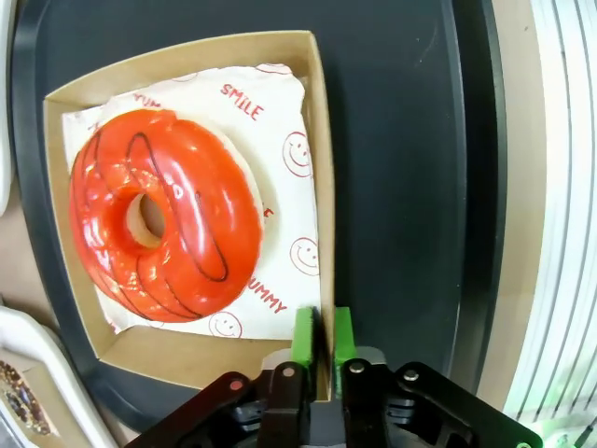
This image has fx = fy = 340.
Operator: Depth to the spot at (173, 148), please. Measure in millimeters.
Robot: Estimated at 109 mm.
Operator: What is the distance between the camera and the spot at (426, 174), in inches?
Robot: About 5.3 in from the camera.
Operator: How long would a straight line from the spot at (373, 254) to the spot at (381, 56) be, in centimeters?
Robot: Close to 8.5 cm.
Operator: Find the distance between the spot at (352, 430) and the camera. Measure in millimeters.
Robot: Roughly 75 mm from the viewpoint.
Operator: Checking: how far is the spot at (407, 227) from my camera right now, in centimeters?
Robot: Roughly 14.2 cm.
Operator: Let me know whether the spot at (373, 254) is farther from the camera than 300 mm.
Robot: no
